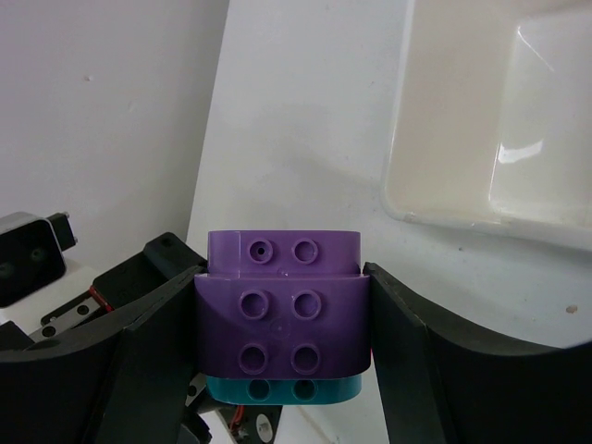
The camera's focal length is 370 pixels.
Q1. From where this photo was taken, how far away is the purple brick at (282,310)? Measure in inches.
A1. 4.4

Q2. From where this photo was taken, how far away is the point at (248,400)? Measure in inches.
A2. 4.8

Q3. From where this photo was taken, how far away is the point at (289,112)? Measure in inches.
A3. 16.2

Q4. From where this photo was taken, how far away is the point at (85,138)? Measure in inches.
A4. 22.0

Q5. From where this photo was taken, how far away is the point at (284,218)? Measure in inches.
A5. 16.2

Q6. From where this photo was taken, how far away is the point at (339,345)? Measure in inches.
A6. 4.4

